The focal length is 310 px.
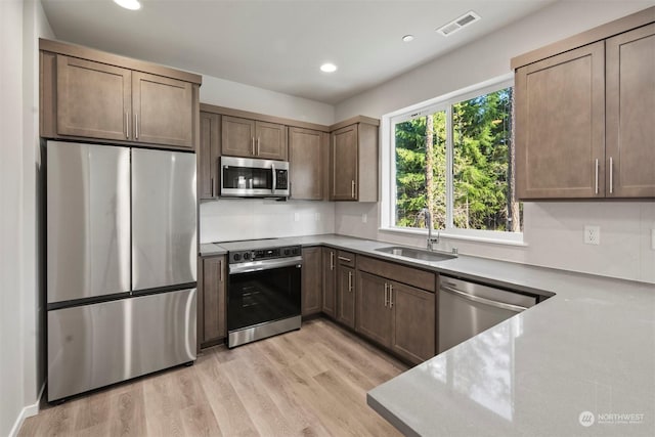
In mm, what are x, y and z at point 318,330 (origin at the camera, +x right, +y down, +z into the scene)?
(-93, 1196, 3307)

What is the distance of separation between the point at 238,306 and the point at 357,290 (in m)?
1.15

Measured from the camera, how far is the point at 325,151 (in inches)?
153

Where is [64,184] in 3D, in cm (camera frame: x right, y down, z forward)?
(-175, -23, 205)

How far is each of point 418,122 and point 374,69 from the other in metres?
0.73

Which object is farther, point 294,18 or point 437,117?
point 437,117

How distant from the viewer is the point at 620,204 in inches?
73.7

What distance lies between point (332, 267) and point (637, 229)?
94.9 inches

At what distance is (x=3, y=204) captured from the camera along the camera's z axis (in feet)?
5.43

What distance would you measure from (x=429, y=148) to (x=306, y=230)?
1.86 metres

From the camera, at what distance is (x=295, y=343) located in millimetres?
2988

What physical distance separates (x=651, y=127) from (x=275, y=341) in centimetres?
308

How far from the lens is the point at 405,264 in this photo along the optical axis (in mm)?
2492

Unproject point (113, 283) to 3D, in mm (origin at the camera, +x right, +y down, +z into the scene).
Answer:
(-1547, 473, 2225)

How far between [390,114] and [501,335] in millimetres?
2933

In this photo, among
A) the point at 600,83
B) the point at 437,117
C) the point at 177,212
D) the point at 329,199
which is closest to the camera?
the point at 600,83

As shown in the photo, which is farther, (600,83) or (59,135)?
(59,135)

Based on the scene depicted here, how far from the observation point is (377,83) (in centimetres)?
357

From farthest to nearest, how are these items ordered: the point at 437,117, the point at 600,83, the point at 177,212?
the point at 437,117 → the point at 177,212 → the point at 600,83

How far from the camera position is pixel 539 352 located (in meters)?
0.93

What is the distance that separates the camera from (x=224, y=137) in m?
3.12

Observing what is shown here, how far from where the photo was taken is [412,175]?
135 inches
